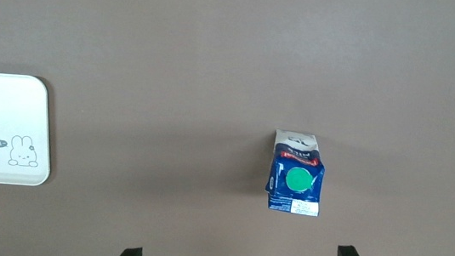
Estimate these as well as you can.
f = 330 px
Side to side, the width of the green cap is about 1.4 in.
